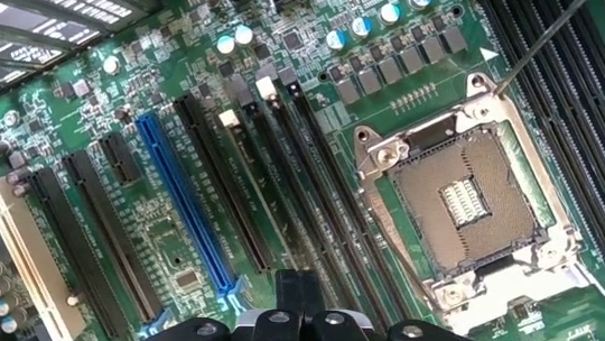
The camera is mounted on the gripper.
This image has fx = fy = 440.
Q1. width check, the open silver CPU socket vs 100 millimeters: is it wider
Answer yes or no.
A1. no

